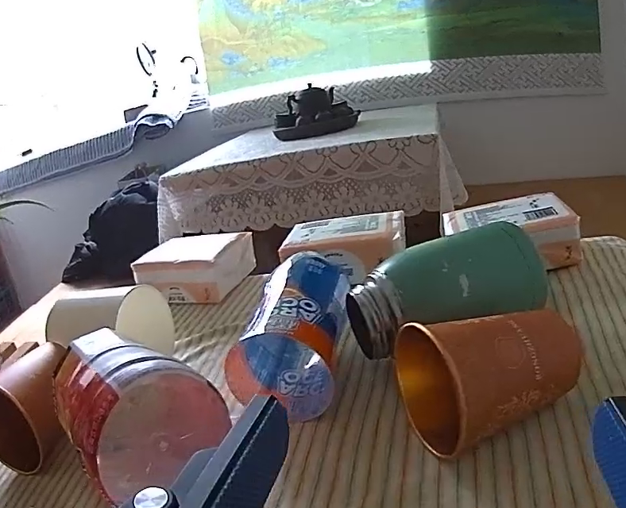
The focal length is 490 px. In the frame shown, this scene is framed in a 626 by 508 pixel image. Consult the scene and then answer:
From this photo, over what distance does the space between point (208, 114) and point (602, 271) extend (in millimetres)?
1706

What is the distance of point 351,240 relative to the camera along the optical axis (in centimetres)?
42.9

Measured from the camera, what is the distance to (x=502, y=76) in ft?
5.02

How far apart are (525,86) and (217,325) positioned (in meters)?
1.51

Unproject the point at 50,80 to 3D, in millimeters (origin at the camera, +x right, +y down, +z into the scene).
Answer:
(-1612, -994, 2469)

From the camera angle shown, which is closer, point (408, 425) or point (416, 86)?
point (408, 425)

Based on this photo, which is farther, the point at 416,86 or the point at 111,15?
the point at 111,15

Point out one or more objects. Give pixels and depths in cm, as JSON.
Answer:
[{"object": "green flask", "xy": [459, 280], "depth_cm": 27.6}]

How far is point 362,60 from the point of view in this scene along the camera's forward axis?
5.342 feet

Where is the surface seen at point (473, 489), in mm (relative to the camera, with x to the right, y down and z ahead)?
(73, 115, 208)

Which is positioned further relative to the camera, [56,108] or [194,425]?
[56,108]

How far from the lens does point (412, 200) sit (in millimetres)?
1065

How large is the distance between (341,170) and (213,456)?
1.02 meters

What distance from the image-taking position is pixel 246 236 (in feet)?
1.69

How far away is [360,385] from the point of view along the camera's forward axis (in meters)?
0.31

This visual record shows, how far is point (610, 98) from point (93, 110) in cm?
255.9

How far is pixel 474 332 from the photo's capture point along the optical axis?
22.2 cm

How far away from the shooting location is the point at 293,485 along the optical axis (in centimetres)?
23.9
